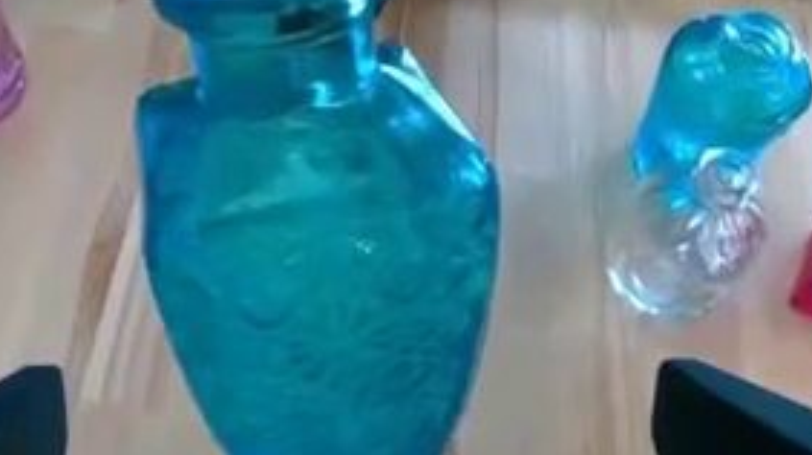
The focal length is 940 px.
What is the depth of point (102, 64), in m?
0.547
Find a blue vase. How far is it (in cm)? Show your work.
Location: (318, 171)
Endpoints: (146, 228), (496, 204)
Span in pixels = sqrt((496 - 146)**2 + (228 - 204)**2) = 351 px
True span ~ 6.2 cm
Depth = focal length * true span / span in pixels = 940 * 6.2 / 351 = 16.6 cm
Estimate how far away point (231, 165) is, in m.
0.157
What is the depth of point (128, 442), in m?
0.427
